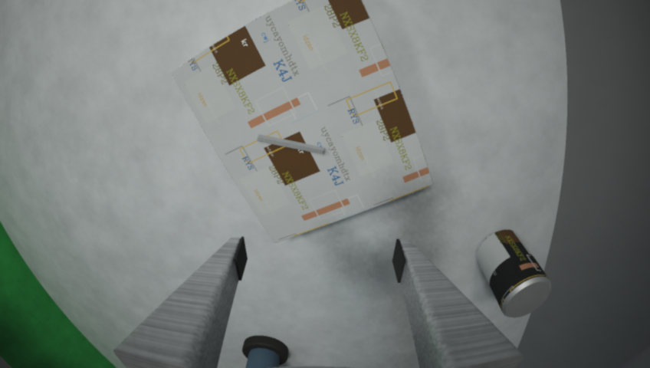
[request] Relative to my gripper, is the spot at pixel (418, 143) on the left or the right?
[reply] From what I can see, right.
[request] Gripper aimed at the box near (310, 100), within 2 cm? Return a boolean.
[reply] false
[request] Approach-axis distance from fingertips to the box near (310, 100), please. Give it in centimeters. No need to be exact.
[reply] Estimated 16 cm.
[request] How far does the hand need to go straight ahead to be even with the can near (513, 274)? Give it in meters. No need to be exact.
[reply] Roughly 0.11 m ahead of the tips.
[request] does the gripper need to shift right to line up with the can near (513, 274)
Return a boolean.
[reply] true
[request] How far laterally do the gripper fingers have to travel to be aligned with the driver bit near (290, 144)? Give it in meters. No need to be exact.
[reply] 0.03 m left or so.
